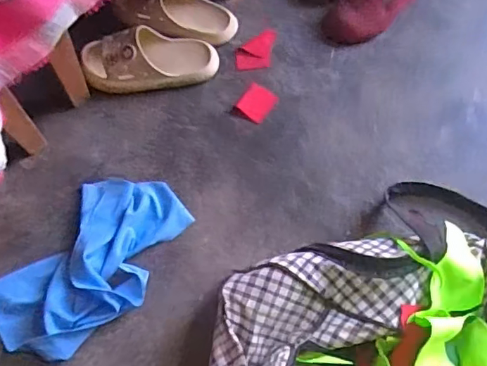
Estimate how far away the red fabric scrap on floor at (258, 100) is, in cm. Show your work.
Edge pixels: (268, 89), (245, 117)
Physical span across the view ≈ 5.8 cm
Span in the image = √((268 − 245)² + (117 − 89)²) = 36 px
Focal length ≈ 510 px
Distance from the camera = focal length × physical span ÷ span in the image = 510 × 5.8 ÷ 36 = 82.2 cm
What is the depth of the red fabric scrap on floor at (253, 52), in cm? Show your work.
Edge pixels: (236, 49), (272, 49)
Physical span across the view ≈ 6.1 cm
Span in the image = 272 − 236 = 36 px
Distance from the camera = focal length × physical span ÷ span in the image = 510 × 6.1 ÷ 36 = 86.4 cm
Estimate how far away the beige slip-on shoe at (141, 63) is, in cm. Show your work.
Edge pixels: (81, 67), (216, 50)
Physical span across the view ≈ 22.0 cm
Span in the image = √((216 − 81)² + (67 − 50)²) = 136 px
Distance from the camera = focal length × physical span ÷ span in the image = 510 × 22.0 ÷ 136 = 82.5 cm
